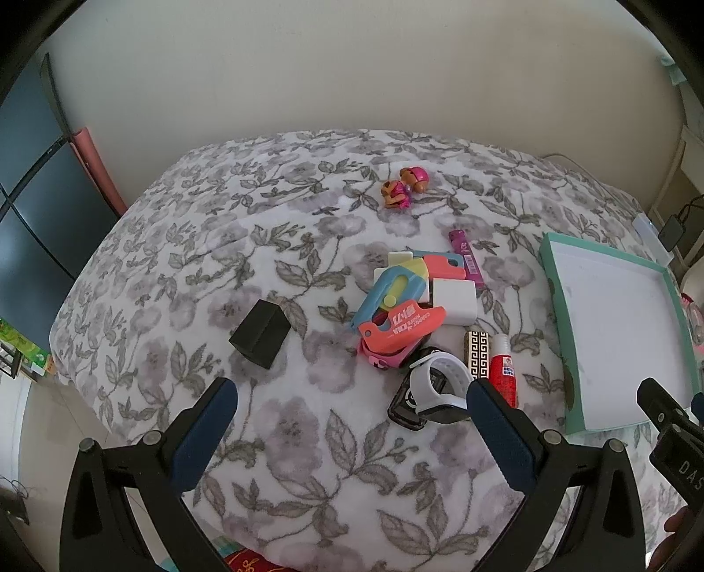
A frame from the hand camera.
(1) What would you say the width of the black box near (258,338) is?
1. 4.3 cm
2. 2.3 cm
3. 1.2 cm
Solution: 1
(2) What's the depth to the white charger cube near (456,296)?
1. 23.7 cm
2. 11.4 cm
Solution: 1
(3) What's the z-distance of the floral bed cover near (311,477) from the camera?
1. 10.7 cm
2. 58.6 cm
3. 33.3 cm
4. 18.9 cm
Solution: 4
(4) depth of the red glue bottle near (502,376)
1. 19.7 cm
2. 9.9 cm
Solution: 1
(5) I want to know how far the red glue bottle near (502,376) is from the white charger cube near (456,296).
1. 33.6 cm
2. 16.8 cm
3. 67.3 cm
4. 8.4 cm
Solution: 4
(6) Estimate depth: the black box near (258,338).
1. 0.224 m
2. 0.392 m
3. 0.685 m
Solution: 1
